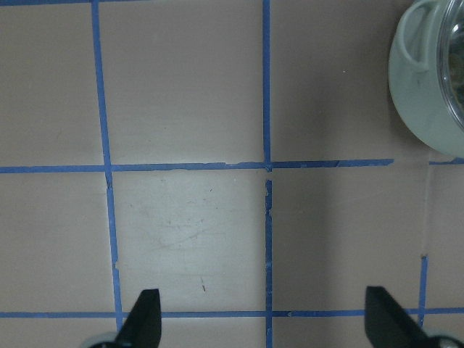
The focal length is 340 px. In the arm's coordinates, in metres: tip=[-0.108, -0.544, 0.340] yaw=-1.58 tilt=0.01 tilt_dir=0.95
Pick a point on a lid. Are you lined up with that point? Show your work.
Lid: at (450, 57)
Spot straight below the gripper: (246, 189)
Offset right in the picture ≈ 0.223 m
Offset up in the picture ≈ 0.159 m
Picture right, in the arm's axes = (cos(yaw), sin(yaw)) = (cos(-1.58), sin(-1.58)) = (-0.009, -1.000)
Picture up, in the arm's axes = (-sin(yaw), cos(yaw)) = (1.000, -0.009)
Move = offset right * picture right + offset up * picture up = 0.223 * (-0.009, -1.000) + 0.159 * (1.000, -0.009) = (0.157, -0.224) m
Goal = tip + move = (-0.108, -0.544) + (0.157, -0.224) = (0.049, -0.768) m
Distance to move = sqrt(0.157^2 + (-0.224)^2) = 0.274 m
Lined up (within 0.02 m)? 0.274 >= 0.02, so no
